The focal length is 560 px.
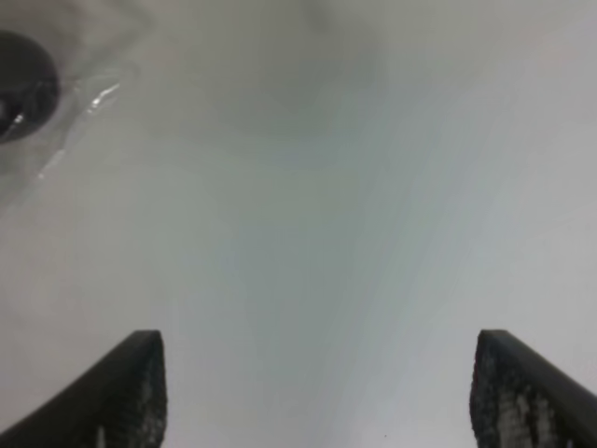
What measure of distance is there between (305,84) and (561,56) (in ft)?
0.34

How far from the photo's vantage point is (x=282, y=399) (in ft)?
0.92

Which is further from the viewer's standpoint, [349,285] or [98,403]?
[349,285]

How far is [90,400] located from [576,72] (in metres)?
0.22

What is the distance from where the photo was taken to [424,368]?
0.875 ft

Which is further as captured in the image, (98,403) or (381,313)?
(381,313)

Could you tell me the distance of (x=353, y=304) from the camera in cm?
26.3

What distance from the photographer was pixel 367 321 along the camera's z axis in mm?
264

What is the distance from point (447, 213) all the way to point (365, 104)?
0.195 feet

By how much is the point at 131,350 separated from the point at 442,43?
180 millimetres

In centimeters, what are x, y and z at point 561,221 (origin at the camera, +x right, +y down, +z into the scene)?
(11.2, -0.3, 24.1)

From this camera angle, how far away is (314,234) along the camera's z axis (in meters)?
0.26

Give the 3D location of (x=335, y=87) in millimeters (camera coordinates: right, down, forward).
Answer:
(16, -59, 238)

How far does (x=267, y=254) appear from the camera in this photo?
261mm

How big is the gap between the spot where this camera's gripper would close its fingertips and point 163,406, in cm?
3.5

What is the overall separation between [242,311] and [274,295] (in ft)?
0.06

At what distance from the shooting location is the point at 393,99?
237mm

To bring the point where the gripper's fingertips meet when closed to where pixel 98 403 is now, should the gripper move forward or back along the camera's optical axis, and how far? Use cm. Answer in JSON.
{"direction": "back", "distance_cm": 3.1}

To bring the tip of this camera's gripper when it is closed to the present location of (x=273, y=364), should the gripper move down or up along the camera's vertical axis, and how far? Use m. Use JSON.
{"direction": "down", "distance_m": 0.036}

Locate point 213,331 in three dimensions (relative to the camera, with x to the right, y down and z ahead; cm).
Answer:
(-4.1, 5.1, 27.4)

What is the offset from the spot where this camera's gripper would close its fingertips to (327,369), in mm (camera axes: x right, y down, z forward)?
(10, 38, 153)

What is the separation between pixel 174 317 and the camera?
0.28 m

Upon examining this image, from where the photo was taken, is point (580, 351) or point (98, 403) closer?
point (98, 403)

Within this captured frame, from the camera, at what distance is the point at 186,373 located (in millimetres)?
282

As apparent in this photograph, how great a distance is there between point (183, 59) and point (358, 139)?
8.3 cm
